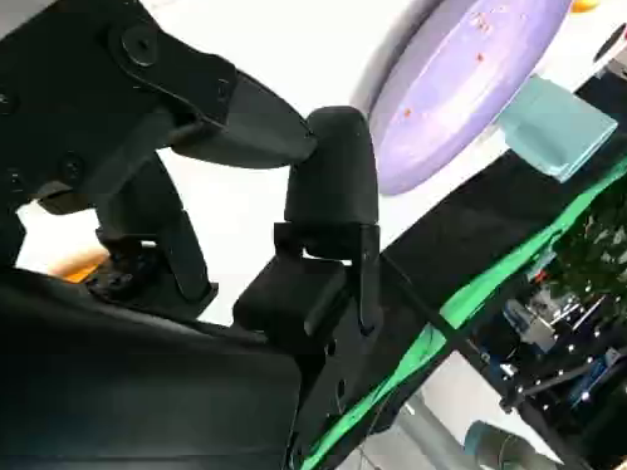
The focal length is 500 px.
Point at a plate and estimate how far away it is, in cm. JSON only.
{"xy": [473, 58], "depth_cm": 35.5}
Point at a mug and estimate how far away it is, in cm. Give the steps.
Pixel: (556, 125)
Endpoints: (527, 163), (576, 97)
Size in pixels = √((576 − 527)² + (163 − 97)²) = 82 px
Physical size ≈ 7.9 cm
Depth = focal length × physical size ÷ size in pixels = 500 × 7.9 ÷ 82 = 48.2 cm
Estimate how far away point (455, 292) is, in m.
0.918
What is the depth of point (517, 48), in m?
0.379
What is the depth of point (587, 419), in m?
5.132
